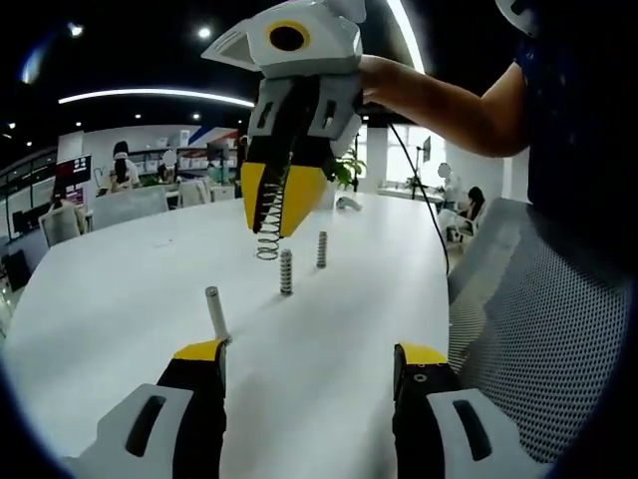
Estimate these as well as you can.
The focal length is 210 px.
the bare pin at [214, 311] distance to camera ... 16 centimeters
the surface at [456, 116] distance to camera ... 19 centimeters
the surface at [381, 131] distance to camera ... 458 centimeters
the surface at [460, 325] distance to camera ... 22 centimeters
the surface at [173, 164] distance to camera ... 342 centimeters
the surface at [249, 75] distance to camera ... 271 centimeters
